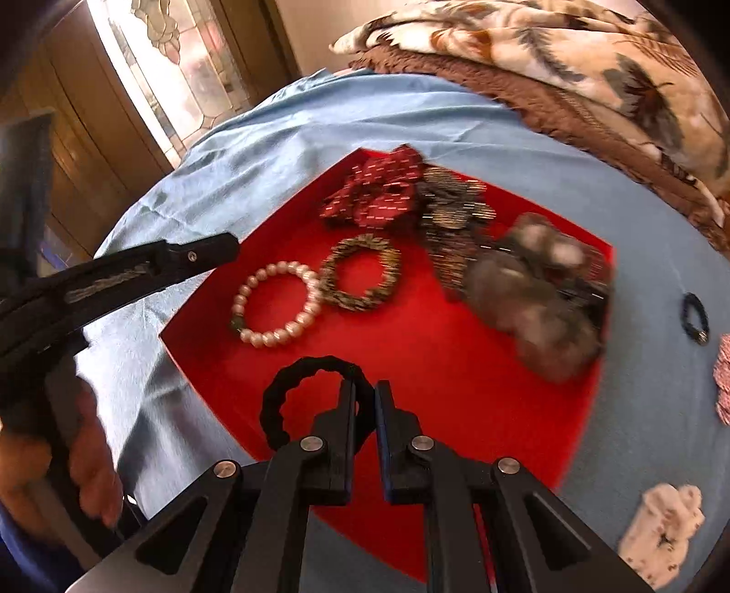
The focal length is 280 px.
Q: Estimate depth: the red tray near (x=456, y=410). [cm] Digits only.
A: 14.0
